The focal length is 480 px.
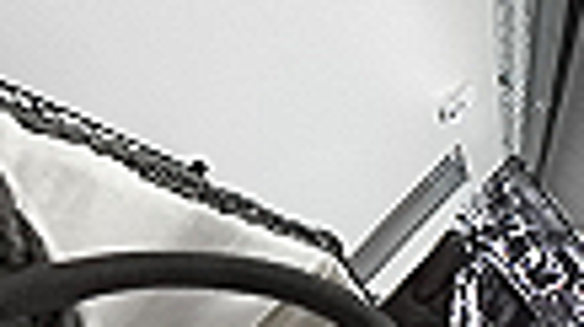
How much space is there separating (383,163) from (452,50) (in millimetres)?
368

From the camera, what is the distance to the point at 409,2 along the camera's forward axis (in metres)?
1.00

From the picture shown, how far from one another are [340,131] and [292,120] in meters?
0.18

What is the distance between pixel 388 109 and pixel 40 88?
0.83 meters

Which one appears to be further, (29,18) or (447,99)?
(447,99)

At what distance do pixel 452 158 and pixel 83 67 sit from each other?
137.6cm

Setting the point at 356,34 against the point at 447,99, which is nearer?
the point at 356,34

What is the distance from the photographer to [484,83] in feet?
4.90

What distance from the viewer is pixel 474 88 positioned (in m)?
1.47

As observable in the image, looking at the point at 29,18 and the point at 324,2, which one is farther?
the point at 324,2

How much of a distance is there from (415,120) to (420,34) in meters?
0.31

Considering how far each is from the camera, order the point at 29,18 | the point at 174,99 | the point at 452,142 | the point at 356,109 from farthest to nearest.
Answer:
the point at 452,142 → the point at 356,109 → the point at 174,99 → the point at 29,18

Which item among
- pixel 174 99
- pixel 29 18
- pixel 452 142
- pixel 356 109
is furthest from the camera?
pixel 452 142

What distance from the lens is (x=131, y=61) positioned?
0.71 meters

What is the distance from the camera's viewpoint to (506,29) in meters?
1.31

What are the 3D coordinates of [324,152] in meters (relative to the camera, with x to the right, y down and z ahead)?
(0.080, -0.026, 1.176)

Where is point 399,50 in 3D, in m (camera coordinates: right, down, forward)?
(0.245, -0.256, 1.094)

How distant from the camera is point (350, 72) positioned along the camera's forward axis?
103.6 centimetres

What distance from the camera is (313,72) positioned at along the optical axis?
0.96m

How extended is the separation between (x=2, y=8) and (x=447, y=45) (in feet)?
3.21

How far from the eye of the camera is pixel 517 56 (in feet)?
4.71

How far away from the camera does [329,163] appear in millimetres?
1225

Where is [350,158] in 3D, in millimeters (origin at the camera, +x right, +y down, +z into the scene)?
(158, -14, 1273)
